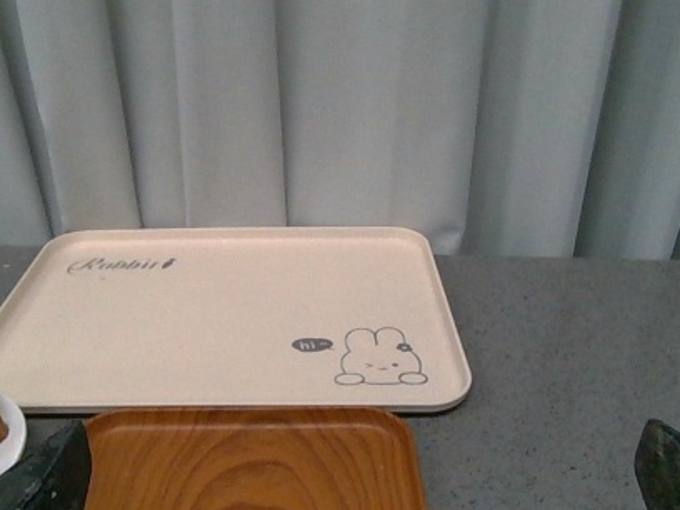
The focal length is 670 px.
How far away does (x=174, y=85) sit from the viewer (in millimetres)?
596

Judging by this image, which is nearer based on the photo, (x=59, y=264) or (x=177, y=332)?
(x=177, y=332)

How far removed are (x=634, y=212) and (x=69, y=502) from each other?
66.8 centimetres

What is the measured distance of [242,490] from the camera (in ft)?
1.28

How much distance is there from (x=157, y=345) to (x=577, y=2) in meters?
0.44

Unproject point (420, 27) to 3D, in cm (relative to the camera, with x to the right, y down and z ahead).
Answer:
(6.7, -19.1, 57.4)

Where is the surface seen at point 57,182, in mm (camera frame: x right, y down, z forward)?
(-273, -70, 628)

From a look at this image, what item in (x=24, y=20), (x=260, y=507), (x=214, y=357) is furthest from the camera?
(x=24, y=20)

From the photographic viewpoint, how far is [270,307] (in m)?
0.57

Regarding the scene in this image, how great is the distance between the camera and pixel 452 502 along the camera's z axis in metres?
0.39

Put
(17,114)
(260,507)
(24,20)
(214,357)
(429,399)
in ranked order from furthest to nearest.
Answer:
(17,114) → (24,20) → (214,357) → (429,399) → (260,507)

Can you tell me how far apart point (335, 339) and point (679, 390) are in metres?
0.25

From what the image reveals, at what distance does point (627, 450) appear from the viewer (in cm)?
43.4

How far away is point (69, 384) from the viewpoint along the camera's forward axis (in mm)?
476

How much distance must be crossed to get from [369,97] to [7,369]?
14.99 inches

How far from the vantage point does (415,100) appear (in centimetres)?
60.5

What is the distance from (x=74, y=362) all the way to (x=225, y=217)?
220 millimetres

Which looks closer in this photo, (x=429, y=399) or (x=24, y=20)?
(x=429, y=399)

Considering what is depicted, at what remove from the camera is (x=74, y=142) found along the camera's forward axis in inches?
23.95

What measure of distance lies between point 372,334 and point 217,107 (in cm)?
24.5

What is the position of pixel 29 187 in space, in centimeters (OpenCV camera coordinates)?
(-30.9, -6.7, 64.2)

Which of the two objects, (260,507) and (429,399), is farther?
(429,399)

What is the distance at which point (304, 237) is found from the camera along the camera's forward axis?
669 mm
